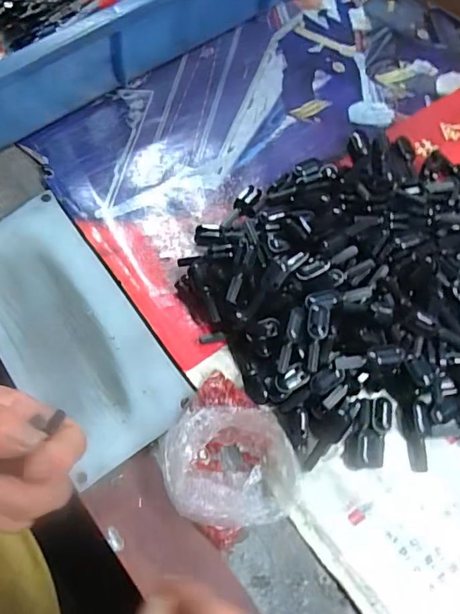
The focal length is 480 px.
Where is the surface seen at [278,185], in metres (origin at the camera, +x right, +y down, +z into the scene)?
(0.028, -0.092, 0.370)

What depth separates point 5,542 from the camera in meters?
0.31

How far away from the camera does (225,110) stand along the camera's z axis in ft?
1.33

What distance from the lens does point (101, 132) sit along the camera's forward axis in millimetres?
386

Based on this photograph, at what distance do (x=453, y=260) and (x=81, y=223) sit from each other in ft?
0.87

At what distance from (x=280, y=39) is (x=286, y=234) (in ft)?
0.69

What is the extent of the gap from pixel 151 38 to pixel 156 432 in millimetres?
299

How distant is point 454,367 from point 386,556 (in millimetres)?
124

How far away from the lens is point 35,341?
0.31m

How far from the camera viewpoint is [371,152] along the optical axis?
1.278 feet

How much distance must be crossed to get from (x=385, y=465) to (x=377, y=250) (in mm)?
136

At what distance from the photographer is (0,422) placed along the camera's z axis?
20.6 cm

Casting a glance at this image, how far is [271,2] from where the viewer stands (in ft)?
1.42

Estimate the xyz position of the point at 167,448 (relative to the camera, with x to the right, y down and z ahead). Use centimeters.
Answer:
(-4.1, 8.0, 27.4)

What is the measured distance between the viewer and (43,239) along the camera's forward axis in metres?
0.34

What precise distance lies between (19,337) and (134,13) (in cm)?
24.4

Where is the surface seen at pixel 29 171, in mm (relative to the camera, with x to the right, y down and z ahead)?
(-169, -111, 367)

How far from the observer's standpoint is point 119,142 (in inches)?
15.01
